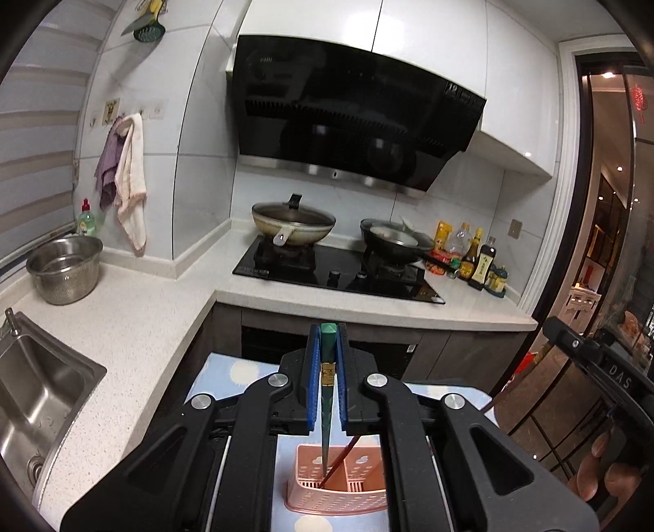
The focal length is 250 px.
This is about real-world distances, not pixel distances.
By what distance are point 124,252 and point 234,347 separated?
0.479m

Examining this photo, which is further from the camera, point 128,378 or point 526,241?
point 526,241

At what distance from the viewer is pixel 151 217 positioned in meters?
0.573

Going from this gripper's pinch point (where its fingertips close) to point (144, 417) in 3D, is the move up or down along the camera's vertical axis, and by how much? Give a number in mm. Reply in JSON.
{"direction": "down", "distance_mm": 207}

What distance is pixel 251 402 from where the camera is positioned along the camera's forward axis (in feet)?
0.212

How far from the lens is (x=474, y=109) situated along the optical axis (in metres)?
0.664

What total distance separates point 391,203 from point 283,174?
54.5cm

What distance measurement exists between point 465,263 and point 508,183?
57.7 cm

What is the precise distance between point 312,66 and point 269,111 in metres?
0.260

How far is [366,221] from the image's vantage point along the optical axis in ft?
3.397

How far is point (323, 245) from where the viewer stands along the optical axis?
1.190m

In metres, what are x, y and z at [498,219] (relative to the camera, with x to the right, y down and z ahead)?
(0.995, -0.265, 1.202)

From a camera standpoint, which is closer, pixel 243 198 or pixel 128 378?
pixel 128 378

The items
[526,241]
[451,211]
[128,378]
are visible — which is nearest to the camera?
[128,378]

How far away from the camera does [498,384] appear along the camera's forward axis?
99.9 centimetres

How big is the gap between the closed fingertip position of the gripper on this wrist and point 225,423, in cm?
7.7

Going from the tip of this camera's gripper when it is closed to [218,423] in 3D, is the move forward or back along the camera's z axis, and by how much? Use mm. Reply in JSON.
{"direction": "back", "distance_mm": 71}

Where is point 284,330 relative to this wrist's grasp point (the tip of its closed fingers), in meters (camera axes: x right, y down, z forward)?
(-0.130, 0.161, 0.606)

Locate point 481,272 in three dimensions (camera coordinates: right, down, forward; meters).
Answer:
(0.742, 0.032, 1.051)

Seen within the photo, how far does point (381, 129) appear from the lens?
82.7cm

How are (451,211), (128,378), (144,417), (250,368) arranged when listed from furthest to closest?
(451,211), (250,368), (128,378), (144,417)

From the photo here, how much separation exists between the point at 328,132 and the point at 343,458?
3.345ft

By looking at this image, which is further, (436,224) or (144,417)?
(436,224)

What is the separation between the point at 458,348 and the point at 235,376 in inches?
31.23

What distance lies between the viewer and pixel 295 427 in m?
0.065

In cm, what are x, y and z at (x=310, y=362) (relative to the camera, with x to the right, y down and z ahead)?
(-0.6, 3.6, 8.7)

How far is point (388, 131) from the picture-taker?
0.831m
